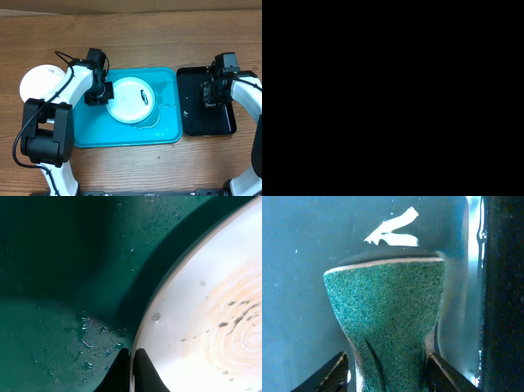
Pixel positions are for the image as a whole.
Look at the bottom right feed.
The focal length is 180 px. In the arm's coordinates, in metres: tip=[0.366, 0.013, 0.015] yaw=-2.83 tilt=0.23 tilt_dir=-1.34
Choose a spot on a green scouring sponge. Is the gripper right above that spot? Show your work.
Green scouring sponge: pixel (388, 301)
Spot straight below the gripper: (386, 361)
Offset right in the image: about 0.002 m
Offset up in the image: about 0.034 m
Image right, in the arm's axes = (cos(yaw), sin(yaw)) = (cos(-2.83), sin(-2.83)) = (-0.952, -0.307)
Image up, in the arm's axes = (-sin(yaw), cos(yaw)) = (0.307, -0.952)
Move = offset right * image right + offset up * image up = 0.002 * (-0.952, -0.307) + 0.034 * (0.307, -0.952) = (0.009, -0.033) m
Target = tip + move = (0.366, 0.013) + (0.009, -0.033) = (0.375, -0.020) m
Distance to move = sqrt(0.009^2 + (-0.033)^2) = 0.034 m
Lined up (within 0.02 m)? 0.034 >= 0.02, so no
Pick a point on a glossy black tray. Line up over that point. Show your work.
Glossy black tray: pixel (276, 279)
Spot straight below the gripper: (386, 361)
Offset right in the image: about -0.064 m
Offset up in the image: about 0.040 m
Image right, in the arm's axes = (cos(yaw), sin(yaw)) = (cos(-2.83), sin(-2.83)) = (-0.952, -0.307)
Image up, in the arm's axes = (-sin(yaw), cos(yaw)) = (0.307, -0.952)
Move = offset right * image right + offset up * image up = -0.064 * (-0.952, -0.307) + 0.040 * (0.307, -0.952) = (0.073, -0.018) m
Target = tip + move = (0.366, 0.013) + (0.073, -0.018) = (0.439, -0.005) m
Distance to move = sqrt(0.073^2 + (-0.018)^2) = 0.075 m
Lined up to begin with (within 0.02 m)? 0.075 >= 0.02, so no
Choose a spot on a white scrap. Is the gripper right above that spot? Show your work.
White scrap: pixel (391, 228)
Spot straight below the gripper: (386, 361)
Offset right in the image: about 0.003 m
Offset up in the image: about 0.069 m
Image right, in the arm's axes = (cos(yaw), sin(yaw)) = (cos(-2.83), sin(-2.83)) = (-0.952, -0.307)
Image up, in the arm's axes = (-sin(yaw), cos(yaw)) = (0.307, -0.952)
Move = offset right * image right + offset up * image up = 0.003 * (-0.952, -0.307) + 0.069 * (0.307, -0.952) = (0.018, -0.067) m
Target = tip + move = (0.366, 0.013) + (0.018, -0.067) = (0.384, -0.054) m
Distance to move = sqrt(0.018^2 + (-0.067)^2) = 0.069 m
Lined up (within 0.02 m)? 0.069 >= 0.02, so no
